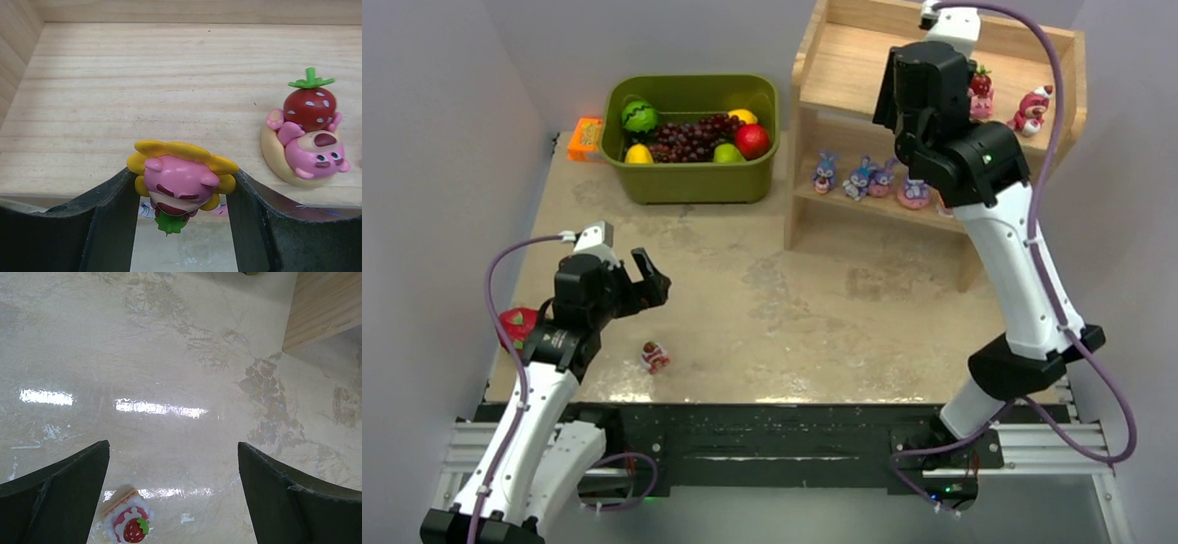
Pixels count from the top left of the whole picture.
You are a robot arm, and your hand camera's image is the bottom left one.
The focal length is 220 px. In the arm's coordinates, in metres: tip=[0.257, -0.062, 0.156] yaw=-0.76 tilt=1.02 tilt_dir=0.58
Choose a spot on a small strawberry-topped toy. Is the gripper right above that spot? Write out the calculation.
Small strawberry-topped toy: at (128, 526)
Where the gripper would land: (135, 443)
Error right in the picture ≈ -0.014 m
Error up in the picture ≈ -0.077 m
Picture right, in the arm's axes = (cos(yaw), sin(yaw)) = (cos(-0.76), sin(-0.76)) = (0.725, -0.689)
Picture up, in the arm's axes = (-sin(yaw), cos(yaw)) = (0.689, 0.725)
Move = error right · picture right + error up · picture up = -0.014 · (0.725, -0.689) + (-0.077) · (0.689, 0.725) = (-0.063, -0.046) m
Goal = tip + move = (0.257, -0.062) + (-0.063, -0.046) = (0.194, -0.108) m
Length of the move = √((-0.063)² + (-0.046)²) = 0.078 m
Lined up (within 0.02 m)? 0.078 ≥ 0.02, so no
